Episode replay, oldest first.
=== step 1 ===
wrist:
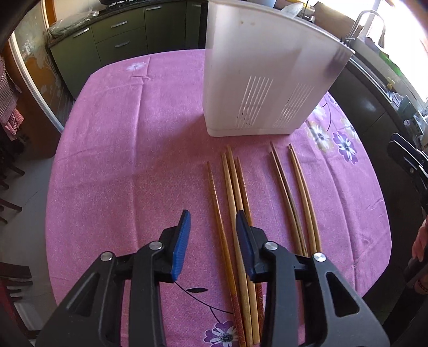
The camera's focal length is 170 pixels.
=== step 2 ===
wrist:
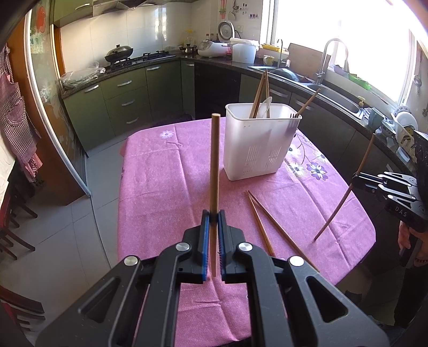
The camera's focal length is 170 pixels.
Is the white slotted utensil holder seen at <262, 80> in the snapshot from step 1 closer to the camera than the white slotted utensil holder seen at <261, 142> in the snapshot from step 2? yes
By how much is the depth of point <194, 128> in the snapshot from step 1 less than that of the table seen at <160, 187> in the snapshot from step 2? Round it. 14 centimetres
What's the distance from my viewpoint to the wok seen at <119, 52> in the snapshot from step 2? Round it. 109 centimetres
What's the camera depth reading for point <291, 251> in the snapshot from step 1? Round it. 15 centimetres
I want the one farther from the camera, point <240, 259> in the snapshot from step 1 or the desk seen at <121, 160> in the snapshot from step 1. the desk seen at <121, 160> in the snapshot from step 1
